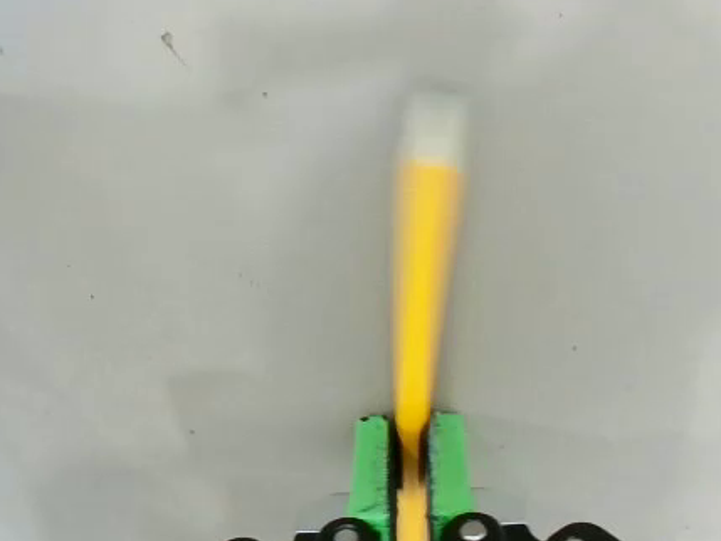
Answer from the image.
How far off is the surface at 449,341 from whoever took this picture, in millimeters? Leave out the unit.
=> 134
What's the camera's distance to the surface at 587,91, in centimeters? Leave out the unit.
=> 10.9
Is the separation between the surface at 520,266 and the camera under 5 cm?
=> no
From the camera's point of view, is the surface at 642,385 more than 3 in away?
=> yes
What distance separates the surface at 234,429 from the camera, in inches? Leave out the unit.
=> 5.9
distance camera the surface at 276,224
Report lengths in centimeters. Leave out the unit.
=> 12.6
